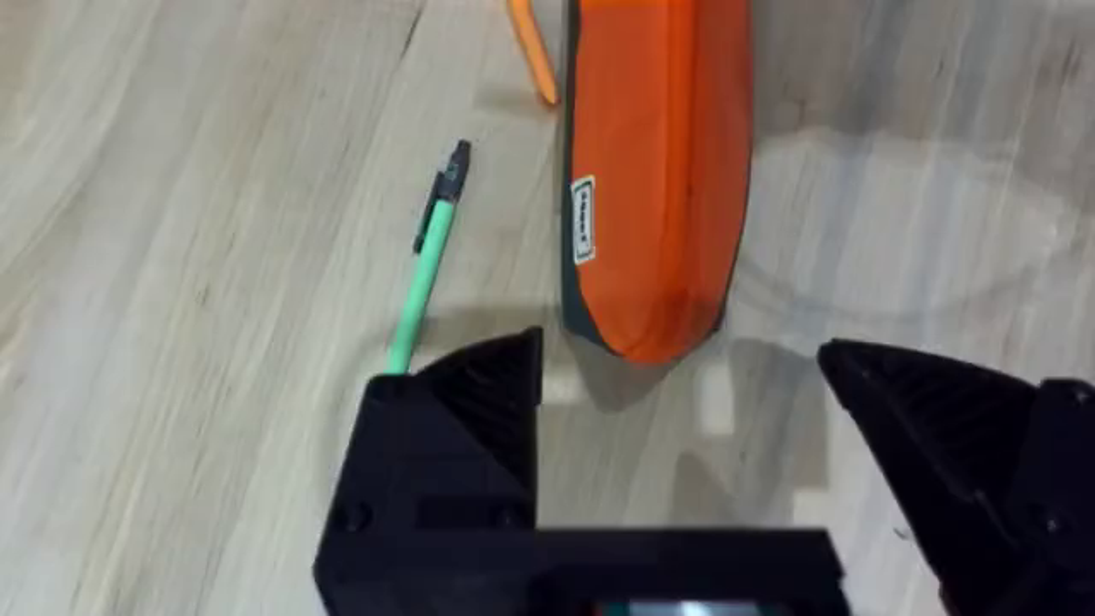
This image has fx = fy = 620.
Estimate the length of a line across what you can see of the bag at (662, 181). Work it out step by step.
Actual span: about 8.1 cm
Edges: (566, 180), (749, 182)
Apparent span = sqrt((749 - 566)^2 + (182 - 180)^2) = 183 px
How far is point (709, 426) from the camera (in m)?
0.31
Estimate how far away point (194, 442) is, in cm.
31.3
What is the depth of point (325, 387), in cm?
31.5
